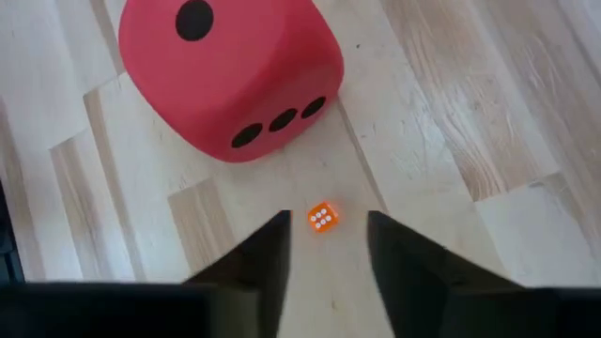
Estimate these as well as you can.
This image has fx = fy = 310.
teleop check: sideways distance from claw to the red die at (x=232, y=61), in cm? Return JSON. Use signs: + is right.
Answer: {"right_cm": -3.6}
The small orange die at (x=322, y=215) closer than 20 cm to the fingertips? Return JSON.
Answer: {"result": true}
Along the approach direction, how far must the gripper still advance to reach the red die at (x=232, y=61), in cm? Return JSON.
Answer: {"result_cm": 2.6}
